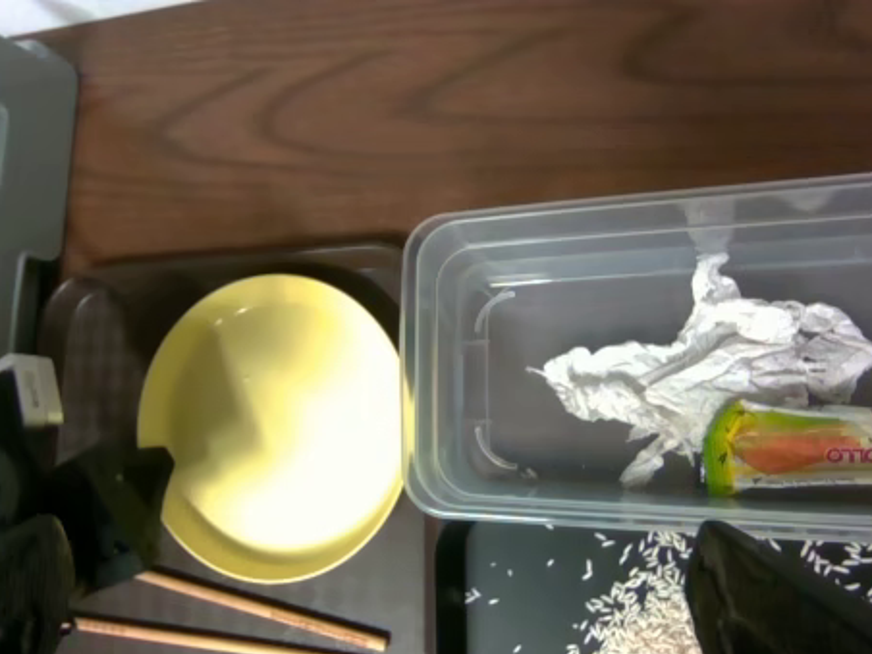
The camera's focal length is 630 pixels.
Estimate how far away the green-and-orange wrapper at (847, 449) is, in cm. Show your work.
Real span ≈ 3.5 cm
Opposite edges: (847, 408), (847, 485)
Span in the image = 485 - 408 = 77 px
Distance = focal length * real span / span in the image = 630 * 3.5 / 77 = 28.6 cm
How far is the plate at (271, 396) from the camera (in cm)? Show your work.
Real span ≈ 18.6 cm
Opposite edges: (269, 276), (269, 581)
Span in the image = 581 - 276 = 305 px
Distance = focal length * real span / span in the image = 630 * 18.6 / 305 = 38.4 cm
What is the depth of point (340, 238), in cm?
40.7
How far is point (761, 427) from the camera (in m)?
0.289
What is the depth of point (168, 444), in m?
0.419
